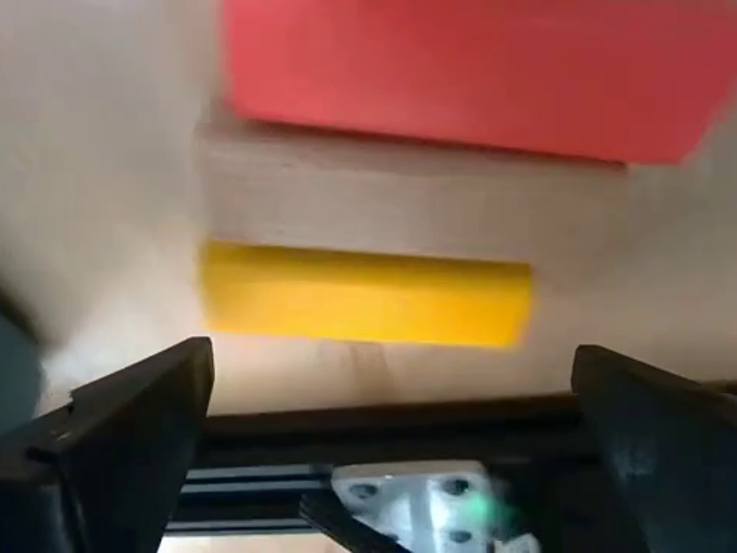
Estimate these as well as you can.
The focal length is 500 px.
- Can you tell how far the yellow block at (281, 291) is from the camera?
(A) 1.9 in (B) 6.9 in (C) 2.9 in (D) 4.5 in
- (D) 4.5 in
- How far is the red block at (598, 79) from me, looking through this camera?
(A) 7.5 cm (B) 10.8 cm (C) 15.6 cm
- (A) 7.5 cm
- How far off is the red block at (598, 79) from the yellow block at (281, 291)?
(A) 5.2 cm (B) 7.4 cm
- (B) 7.4 cm
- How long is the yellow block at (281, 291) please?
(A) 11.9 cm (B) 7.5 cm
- (B) 7.5 cm
